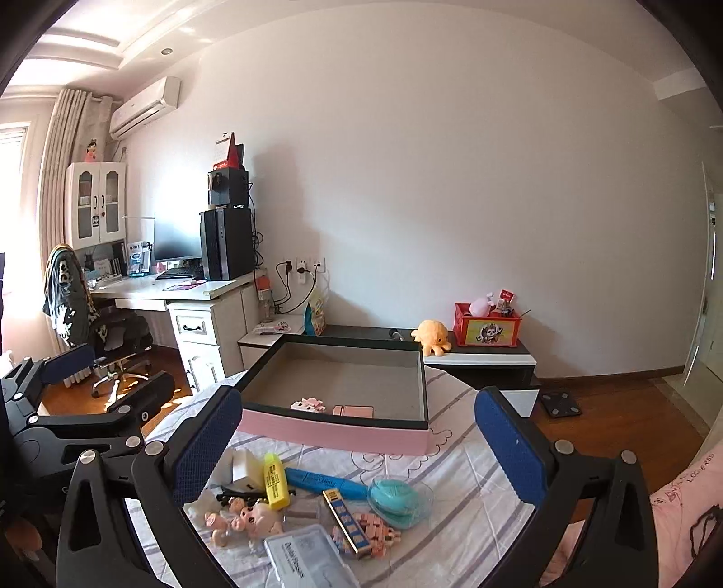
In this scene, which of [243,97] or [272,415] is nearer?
[272,415]

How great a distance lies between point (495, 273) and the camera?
1414 mm

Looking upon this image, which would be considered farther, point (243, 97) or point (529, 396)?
point (243, 97)

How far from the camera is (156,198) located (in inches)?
63.58

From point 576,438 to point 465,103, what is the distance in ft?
6.435

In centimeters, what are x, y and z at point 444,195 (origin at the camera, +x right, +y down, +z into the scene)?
(46.9, -60.8, 134.7)

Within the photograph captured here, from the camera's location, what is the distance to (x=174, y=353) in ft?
6.578

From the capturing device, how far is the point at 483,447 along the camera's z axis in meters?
0.321

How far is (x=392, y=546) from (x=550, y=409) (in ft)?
5.342

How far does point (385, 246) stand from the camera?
4.845 ft

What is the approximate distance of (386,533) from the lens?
20.4 cm

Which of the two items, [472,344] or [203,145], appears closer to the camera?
[472,344]

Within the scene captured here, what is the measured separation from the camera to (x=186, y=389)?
1579 millimetres

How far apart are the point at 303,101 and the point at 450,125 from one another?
0.865 metres

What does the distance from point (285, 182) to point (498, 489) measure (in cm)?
163.8

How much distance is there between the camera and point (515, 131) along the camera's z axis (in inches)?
45.46

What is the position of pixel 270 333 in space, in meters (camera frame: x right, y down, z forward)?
(-0.444, 0.123, 1.393)
